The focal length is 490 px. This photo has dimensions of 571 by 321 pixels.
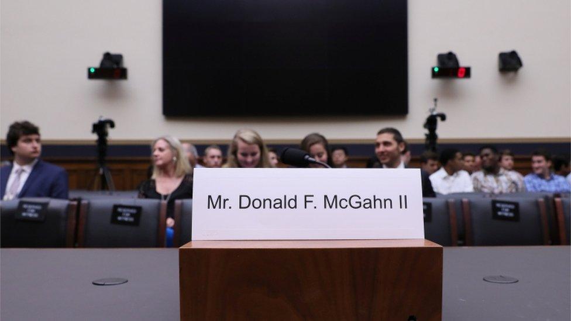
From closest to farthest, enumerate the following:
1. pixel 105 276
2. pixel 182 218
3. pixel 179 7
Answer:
pixel 105 276 < pixel 182 218 < pixel 179 7

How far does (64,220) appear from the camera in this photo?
2.18 meters

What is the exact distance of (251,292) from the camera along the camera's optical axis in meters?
0.73

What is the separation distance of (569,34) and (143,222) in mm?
7198

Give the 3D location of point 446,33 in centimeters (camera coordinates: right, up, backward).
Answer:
(232, 184, -714)

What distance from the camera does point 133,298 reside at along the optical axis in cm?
97

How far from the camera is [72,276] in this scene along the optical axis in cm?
121

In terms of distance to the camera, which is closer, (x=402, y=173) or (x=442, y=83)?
(x=402, y=173)

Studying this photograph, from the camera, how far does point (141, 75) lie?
7.08 m

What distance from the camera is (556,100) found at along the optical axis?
7168 millimetres

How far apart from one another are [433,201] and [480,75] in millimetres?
5486

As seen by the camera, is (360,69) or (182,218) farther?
(360,69)

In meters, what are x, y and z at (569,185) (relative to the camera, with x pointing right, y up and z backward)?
(3.15, -0.28, -5.48)

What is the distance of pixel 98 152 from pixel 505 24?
5.96m

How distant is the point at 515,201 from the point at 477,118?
512cm

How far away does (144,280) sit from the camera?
116 centimetres

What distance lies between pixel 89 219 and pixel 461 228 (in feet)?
5.72

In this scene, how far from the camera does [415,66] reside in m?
7.09

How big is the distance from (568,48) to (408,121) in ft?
8.54

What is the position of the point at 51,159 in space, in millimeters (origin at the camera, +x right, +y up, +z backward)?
(-3319, 8, -7016)

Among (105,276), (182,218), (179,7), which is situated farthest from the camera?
(179,7)

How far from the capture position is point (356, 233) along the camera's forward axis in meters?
0.83

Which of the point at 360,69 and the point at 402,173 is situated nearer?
the point at 402,173
